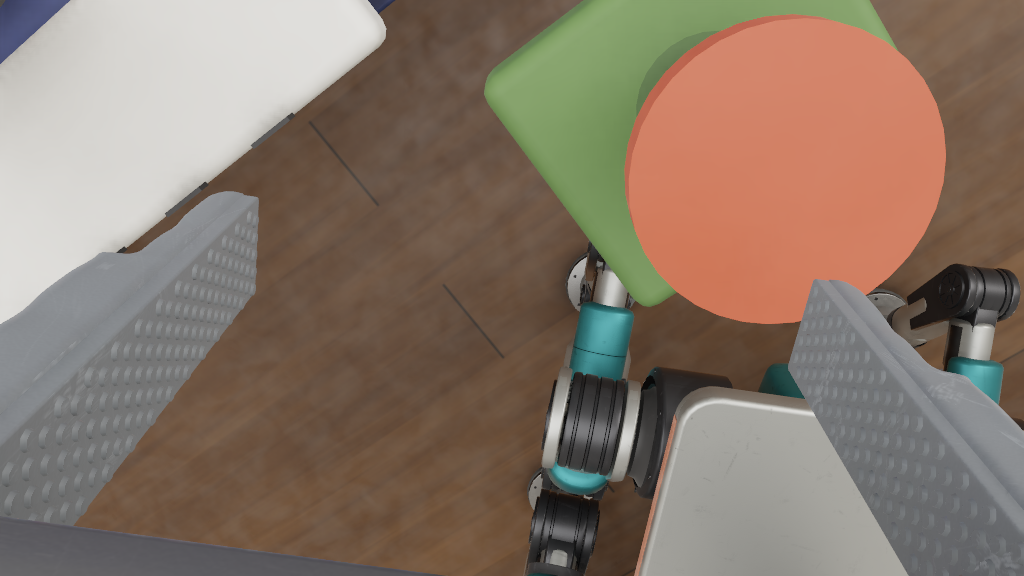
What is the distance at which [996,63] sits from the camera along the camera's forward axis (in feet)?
3.618

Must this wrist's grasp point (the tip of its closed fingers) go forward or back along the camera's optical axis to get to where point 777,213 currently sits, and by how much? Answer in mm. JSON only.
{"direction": "forward", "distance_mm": 39}

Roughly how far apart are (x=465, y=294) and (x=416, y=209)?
13.8 cm

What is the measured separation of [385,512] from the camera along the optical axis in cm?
137.2

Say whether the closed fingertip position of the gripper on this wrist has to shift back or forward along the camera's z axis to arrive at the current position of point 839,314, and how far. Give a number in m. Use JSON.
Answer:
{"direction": "back", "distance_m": 0.020}

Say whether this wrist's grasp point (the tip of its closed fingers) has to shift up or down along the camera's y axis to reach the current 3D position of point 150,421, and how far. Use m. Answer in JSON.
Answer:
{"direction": "down", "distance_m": 0.023}

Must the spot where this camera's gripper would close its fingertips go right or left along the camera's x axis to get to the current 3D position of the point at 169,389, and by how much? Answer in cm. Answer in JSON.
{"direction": "left", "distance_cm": 6.6}

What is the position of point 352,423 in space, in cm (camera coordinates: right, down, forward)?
(-23.6, 20.1, 131.4)

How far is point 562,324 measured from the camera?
1247mm

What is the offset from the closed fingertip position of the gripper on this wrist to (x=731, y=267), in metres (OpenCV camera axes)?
(0.058, -0.005, 0.045)

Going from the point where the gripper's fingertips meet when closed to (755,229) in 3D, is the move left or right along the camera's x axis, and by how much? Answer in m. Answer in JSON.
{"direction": "right", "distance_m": 0.064}

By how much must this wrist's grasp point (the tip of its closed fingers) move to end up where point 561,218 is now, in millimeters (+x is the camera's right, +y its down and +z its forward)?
(62, -92, 981)

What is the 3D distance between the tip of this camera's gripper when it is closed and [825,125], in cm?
9.5

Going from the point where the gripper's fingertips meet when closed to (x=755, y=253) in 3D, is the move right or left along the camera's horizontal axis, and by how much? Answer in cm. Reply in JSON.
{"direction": "right", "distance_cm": 6.5}

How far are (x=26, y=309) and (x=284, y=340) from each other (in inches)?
45.68

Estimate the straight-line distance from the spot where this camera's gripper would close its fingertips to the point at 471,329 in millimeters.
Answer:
1048

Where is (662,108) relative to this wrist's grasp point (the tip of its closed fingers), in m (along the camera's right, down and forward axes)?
(0.036, -0.047, 0.029)

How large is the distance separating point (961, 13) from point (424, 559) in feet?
3.532

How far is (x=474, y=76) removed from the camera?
3.681ft

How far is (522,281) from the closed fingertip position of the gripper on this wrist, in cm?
101.6
